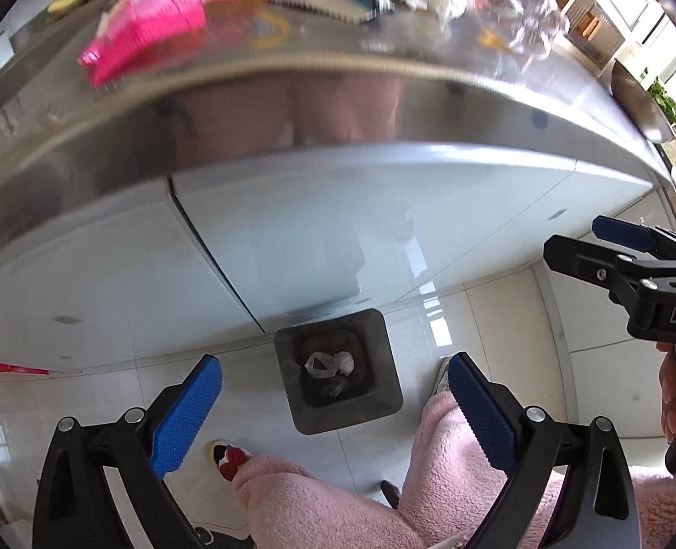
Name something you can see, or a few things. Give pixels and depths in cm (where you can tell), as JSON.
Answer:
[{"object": "pink packet", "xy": [144, 25]}, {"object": "white cabinet doors", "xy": [290, 239], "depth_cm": 22.3}, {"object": "dark grey square bin", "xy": [384, 396], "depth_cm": 47.9}, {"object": "tiled floor", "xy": [90, 394]}]

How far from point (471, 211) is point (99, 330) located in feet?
1.734

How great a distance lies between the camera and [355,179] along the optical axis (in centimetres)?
16.5

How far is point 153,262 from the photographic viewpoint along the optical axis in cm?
18.5

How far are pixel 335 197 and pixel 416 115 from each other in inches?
3.60

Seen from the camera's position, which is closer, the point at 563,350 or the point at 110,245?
the point at 110,245

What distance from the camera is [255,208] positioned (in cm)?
16.6

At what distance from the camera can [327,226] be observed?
0.221 meters

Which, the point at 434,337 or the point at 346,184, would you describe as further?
the point at 434,337

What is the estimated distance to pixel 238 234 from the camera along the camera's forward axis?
19.1cm

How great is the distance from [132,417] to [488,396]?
114mm

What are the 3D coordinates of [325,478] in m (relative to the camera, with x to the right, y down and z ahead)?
(-0.038, 0.613, 0.681)

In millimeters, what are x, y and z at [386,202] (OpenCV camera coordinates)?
(36, -55, 205)

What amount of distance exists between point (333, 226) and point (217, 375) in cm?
15.2

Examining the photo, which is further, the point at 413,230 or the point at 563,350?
the point at 563,350

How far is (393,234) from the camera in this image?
0.278 meters

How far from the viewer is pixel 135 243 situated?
0.151 m

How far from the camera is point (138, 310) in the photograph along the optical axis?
0.911 ft
